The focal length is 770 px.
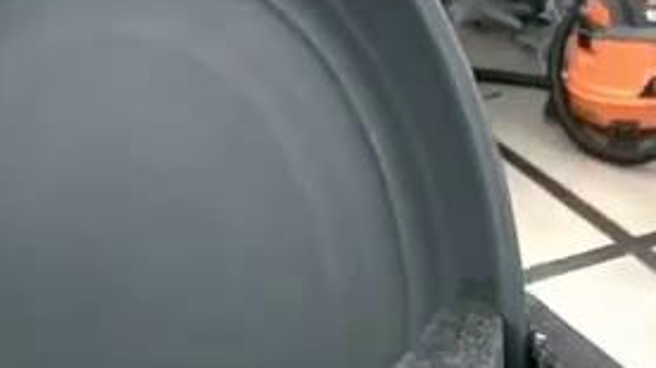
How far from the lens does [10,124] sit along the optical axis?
0.166 metres

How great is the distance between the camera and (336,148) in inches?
5.58

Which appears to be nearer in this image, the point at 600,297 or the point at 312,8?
the point at 312,8

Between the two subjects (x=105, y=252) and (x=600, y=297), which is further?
(x=600, y=297)

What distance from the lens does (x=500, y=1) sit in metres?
3.885

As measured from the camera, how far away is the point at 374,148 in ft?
0.454

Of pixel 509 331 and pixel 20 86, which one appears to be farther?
pixel 20 86

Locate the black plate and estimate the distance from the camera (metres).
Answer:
(84, 172), 0.159 metres

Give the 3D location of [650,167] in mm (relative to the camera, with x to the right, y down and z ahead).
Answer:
(1114, -57, 2555)

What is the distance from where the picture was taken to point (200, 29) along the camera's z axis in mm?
151

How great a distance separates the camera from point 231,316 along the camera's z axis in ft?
0.482

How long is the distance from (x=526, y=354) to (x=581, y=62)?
112.80 inches

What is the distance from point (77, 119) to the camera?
6.31 inches

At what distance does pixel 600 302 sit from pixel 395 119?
2.005m

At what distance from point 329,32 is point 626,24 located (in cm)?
275.1

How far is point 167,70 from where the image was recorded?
0.154m

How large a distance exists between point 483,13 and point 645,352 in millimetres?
2352

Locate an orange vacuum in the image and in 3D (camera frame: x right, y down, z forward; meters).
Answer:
(628, 65), at (1.062, -0.419, 2.612)

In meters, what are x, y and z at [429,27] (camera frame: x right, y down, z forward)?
(0.016, -0.024, 0.117)
